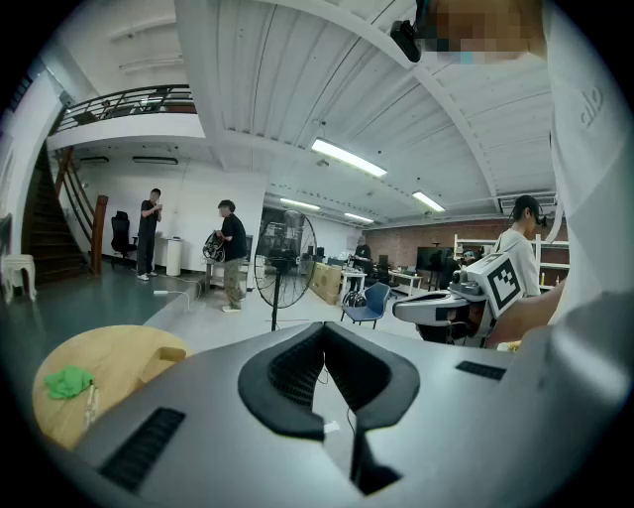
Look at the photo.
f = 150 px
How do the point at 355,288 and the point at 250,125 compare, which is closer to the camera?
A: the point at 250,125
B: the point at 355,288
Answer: A
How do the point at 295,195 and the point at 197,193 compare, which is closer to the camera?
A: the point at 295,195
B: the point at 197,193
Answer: B
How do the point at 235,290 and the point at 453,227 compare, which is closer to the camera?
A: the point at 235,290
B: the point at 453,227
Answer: A
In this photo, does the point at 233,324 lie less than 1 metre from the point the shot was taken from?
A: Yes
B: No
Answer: B
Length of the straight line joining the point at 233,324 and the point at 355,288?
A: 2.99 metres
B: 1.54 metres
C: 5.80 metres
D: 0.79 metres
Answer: A
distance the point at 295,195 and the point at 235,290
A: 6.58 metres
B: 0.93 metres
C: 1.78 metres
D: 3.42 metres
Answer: D
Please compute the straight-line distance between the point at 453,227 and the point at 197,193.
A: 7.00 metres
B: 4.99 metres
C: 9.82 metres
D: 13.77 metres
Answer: A
